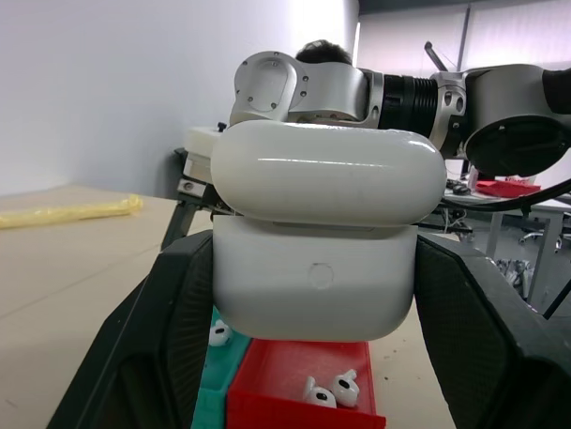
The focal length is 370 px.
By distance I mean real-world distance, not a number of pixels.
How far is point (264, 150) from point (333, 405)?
168 millimetres

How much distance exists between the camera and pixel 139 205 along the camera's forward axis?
643mm

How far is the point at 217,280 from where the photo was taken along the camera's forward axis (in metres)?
0.089

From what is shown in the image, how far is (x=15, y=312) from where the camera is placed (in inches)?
11.32

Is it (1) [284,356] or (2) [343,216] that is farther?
(1) [284,356]

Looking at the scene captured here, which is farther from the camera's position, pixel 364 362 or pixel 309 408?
pixel 364 362

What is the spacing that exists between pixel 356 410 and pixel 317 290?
0.481 feet

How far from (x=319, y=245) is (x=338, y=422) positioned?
111mm

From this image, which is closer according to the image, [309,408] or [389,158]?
[389,158]

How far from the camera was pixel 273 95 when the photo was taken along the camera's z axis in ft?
0.856

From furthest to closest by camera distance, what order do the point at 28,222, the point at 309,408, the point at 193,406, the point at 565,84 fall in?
the point at 28,222, the point at 565,84, the point at 309,408, the point at 193,406

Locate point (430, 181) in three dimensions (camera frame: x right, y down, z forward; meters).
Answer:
(0.032, -0.007, 0.080)

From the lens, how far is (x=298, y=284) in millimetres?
86

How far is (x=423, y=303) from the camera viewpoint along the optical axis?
0.289ft

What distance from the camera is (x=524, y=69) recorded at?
0.804 feet

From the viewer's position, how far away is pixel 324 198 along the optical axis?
80mm

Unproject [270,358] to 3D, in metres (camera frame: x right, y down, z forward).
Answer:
(-0.011, 0.100, 0.255)

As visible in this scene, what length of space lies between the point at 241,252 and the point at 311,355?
0.200 metres

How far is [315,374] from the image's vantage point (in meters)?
0.239

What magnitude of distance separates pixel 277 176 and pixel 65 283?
0.343 m

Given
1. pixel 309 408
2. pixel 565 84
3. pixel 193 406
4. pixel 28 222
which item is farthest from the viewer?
pixel 28 222

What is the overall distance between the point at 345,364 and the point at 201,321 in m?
0.201

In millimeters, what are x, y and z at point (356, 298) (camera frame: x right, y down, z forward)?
(17, 20, 86)
